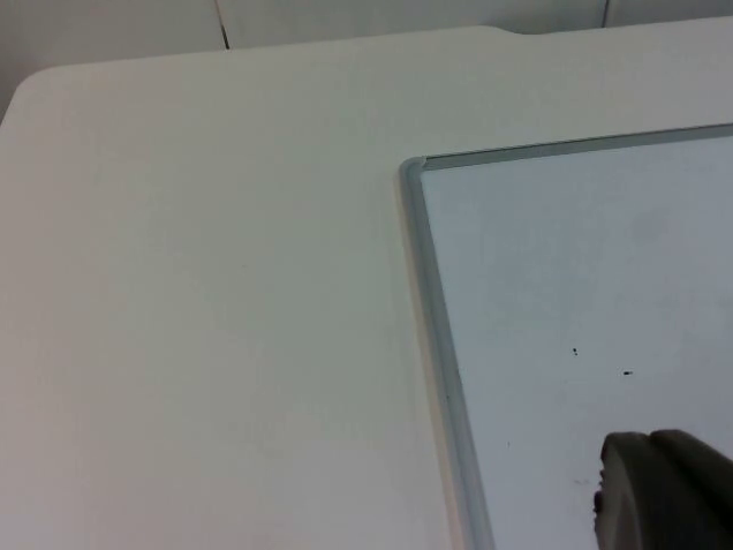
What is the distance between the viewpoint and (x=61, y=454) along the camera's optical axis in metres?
0.430

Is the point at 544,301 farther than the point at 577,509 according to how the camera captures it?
Yes

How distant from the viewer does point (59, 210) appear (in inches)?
23.01

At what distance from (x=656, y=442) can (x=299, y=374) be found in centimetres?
36.4

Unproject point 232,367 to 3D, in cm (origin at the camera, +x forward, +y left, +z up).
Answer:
(46.9, 8.9, -6.1)

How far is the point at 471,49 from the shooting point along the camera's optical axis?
72.4 centimetres

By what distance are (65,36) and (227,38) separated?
160mm

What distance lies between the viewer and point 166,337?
489 mm

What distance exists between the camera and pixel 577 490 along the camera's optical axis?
1.308 ft

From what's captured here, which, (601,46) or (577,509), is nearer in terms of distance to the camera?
(577,509)

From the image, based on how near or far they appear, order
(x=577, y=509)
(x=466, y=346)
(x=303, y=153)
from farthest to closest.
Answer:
(x=303, y=153) → (x=466, y=346) → (x=577, y=509)

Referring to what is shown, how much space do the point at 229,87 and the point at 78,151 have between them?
155 millimetres

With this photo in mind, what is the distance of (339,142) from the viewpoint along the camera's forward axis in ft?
2.064

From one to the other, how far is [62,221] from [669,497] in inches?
22.22

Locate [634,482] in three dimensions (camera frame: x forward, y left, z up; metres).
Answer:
(0.099, -0.037, -0.029)

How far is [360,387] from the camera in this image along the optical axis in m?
0.453

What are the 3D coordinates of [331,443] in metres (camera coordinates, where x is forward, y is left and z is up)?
(0.427, 0.021, -0.102)

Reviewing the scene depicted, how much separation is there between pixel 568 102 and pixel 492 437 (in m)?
0.360

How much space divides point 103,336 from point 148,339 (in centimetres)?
3.2

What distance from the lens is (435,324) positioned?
0.483 m

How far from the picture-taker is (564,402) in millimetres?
437

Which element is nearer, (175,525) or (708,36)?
(175,525)

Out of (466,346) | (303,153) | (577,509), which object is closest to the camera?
(577,509)
